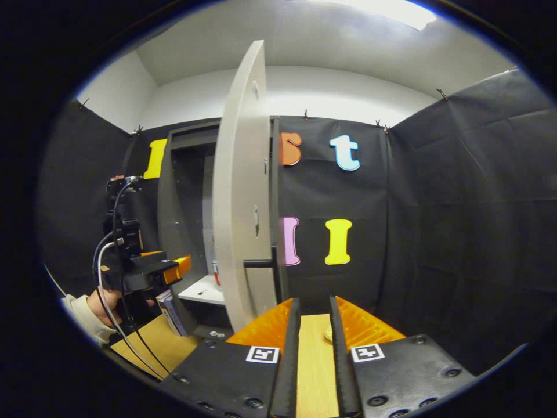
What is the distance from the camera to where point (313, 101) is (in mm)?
1063

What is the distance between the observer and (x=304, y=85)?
110.5cm

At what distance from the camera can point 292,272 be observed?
941 mm

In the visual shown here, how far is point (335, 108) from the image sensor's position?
1043 millimetres

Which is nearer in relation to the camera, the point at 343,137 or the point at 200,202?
the point at 200,202

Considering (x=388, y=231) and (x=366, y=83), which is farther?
(x=366, y=83)

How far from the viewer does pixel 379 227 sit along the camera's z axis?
36.67 inches

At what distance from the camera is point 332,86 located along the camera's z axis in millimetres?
1104

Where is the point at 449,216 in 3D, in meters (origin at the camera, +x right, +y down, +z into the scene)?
(0.644, 0.028, 0.488)

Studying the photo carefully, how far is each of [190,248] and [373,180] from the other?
0.977 metres

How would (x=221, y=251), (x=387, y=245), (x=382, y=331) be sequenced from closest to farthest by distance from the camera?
(x=382, y=331) → (x=221, y=251) → (x=387, y=245)

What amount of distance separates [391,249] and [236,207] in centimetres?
102.6

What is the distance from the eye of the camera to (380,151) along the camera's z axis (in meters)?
0.962

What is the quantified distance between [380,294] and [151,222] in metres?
1.450

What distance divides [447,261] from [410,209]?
0.361m

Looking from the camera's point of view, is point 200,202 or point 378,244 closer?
point 200,202

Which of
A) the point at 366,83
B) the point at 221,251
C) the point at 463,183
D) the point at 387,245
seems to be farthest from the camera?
the point at 366,83

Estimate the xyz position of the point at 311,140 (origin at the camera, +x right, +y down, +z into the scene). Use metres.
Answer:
(0.172, -0.436, 0.971)

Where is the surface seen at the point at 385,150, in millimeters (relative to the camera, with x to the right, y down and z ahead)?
(644, -420, 959)

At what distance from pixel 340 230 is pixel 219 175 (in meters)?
0.918

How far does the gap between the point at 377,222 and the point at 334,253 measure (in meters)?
0.318

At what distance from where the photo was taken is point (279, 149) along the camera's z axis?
0.472 m

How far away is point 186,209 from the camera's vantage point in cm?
57.5
